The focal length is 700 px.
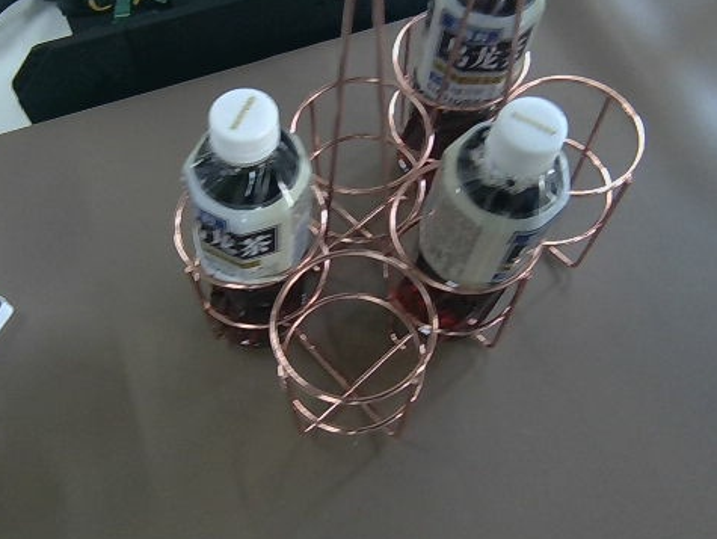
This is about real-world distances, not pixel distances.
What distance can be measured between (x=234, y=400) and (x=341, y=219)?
0.157 meters

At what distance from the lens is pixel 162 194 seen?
0.546m

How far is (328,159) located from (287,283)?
0.537ft

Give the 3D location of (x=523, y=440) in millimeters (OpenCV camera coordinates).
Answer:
(105, 109, 458)

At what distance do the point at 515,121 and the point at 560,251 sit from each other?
0.717 ft

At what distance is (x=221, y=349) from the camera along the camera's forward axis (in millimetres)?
490

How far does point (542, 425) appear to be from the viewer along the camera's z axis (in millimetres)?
462

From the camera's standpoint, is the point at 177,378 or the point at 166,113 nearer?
the point at 177,378

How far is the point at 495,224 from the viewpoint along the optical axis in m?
0.344

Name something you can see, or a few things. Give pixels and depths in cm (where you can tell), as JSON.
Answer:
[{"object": "tea", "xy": [243, 224], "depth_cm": 35.0}, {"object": "copper wire rack", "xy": [352, 254]}]

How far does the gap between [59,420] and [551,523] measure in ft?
1.074

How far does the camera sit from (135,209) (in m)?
0.541

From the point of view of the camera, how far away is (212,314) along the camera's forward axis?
47.8cm

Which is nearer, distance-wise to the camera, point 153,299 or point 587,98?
point 153,299

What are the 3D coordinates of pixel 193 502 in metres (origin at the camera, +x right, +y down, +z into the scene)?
(-0.105, 0.149, 0.447)

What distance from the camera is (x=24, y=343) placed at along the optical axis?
495 mm

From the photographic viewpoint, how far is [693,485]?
443mm
